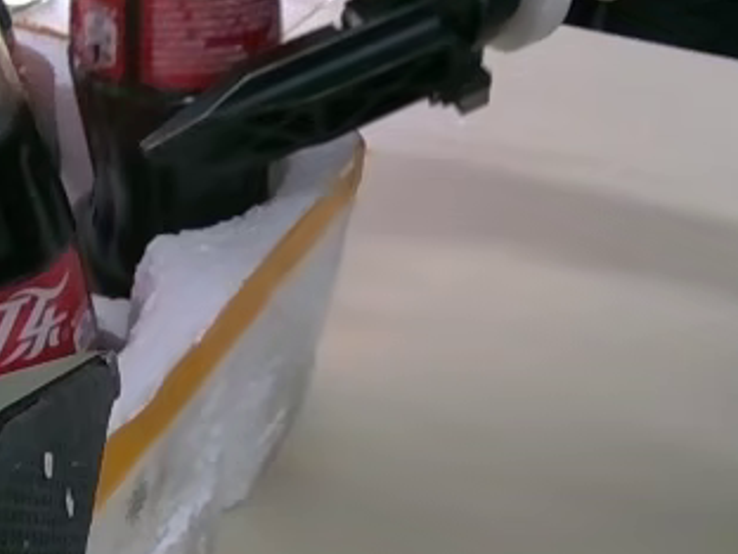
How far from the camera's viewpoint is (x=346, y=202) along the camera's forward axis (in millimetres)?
270

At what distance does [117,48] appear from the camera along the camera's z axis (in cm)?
22.3

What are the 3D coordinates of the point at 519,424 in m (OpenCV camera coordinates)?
(0.053, 0.053, 0.332)

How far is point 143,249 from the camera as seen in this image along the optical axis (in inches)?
9.38

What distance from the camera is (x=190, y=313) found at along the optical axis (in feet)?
0.688

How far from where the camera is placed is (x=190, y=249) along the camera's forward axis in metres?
0.227

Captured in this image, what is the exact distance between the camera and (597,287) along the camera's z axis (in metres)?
0.408

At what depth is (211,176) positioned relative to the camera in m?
0.225

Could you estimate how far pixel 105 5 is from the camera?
0.220 metres

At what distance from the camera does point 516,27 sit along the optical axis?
232 millimetres

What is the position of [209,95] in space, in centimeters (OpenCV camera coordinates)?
(-3.7, -4.2, 21.9)

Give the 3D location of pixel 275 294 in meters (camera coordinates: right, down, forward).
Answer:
(-0.024, 0.005, 0.242)

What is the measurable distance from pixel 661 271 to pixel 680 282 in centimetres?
1.0
